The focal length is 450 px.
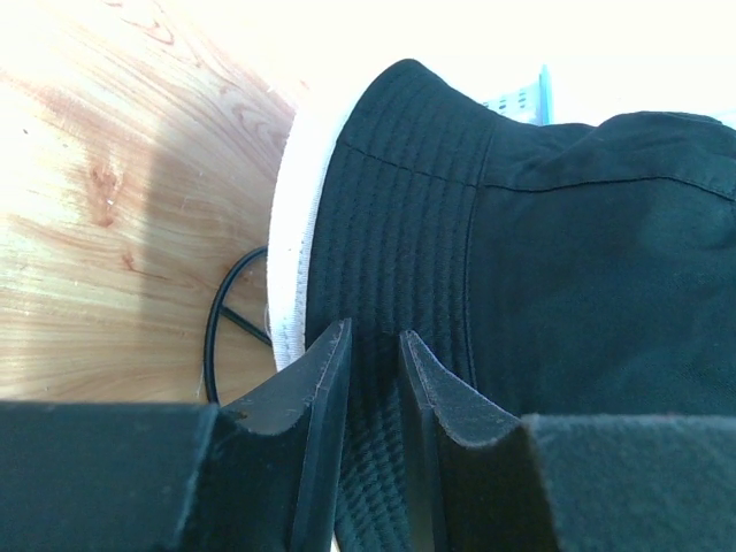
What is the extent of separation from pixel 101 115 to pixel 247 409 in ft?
0.585

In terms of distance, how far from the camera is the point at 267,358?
27.4 cm

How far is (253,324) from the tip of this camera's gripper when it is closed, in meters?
0.137

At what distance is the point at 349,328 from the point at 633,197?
0.097m

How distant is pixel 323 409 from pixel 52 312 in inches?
5.40

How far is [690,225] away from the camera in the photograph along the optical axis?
0.134 m

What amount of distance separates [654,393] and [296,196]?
0.122 metres

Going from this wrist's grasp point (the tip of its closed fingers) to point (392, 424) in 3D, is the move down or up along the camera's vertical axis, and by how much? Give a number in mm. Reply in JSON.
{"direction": "down", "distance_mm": 28}

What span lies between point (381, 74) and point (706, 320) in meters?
0.140

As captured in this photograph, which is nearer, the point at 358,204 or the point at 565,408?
the point at 565,408

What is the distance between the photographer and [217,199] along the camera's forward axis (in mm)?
252

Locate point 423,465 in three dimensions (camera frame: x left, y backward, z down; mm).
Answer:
(-8, -69, 29)

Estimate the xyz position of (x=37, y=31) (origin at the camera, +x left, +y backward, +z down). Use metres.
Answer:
(0.132, -0.173, -0.097)

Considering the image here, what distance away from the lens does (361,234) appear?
0.150 m

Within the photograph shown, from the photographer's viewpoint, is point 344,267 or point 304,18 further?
point 304,18

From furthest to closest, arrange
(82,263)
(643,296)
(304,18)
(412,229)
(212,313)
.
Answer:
1. (304,18)
2. (212,313)
3. (82,263)
4. (412,229)
5. (643,296)

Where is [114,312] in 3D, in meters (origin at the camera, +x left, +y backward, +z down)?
(0.110, -0.188, 0.014)

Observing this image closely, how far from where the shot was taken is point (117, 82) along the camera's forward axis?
0.203 meters

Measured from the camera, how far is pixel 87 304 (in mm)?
178

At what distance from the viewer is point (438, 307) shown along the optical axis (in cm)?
14.6

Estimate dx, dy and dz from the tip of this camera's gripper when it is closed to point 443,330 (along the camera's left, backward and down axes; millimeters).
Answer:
(-23, 5, -2)

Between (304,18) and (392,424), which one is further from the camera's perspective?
(304,18)

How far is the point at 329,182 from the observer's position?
152 millimetres

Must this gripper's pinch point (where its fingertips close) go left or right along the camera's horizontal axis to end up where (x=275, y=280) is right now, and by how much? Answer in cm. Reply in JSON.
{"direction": "left", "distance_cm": 3.0}

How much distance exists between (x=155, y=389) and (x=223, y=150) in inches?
5.49

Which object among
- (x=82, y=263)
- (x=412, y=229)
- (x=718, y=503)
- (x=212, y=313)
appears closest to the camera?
(x=718, y=503)

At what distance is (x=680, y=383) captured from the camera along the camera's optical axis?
12.4 cm
